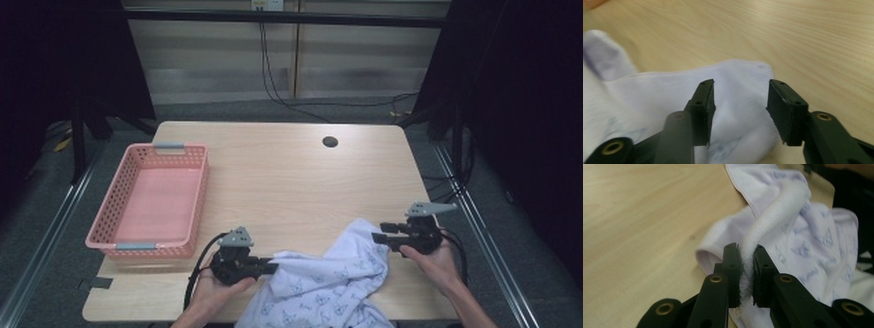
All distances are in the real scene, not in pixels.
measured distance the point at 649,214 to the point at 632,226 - 2.2 cm
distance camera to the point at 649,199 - 16.5 cm
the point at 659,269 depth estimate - 12.8 cm
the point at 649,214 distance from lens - 15.4 cm
